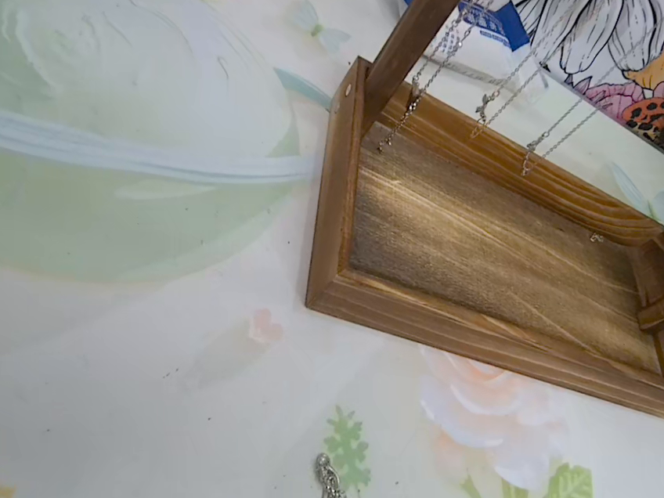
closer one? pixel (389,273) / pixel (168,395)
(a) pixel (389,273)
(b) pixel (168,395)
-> (b)
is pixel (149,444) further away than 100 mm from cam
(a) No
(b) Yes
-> (b)
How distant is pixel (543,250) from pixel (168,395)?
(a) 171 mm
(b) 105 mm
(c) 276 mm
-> (c)
